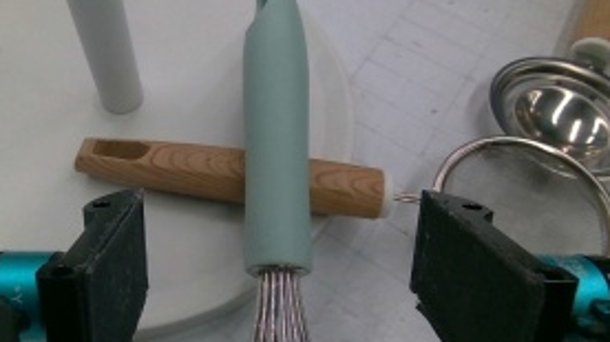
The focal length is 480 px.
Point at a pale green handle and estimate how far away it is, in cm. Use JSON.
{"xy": [277, 232], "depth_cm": 14.9}
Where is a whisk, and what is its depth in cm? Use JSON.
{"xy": [275, 126], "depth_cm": 16.4}
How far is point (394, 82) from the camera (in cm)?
24.0
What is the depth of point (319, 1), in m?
0.266
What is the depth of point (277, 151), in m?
0.160
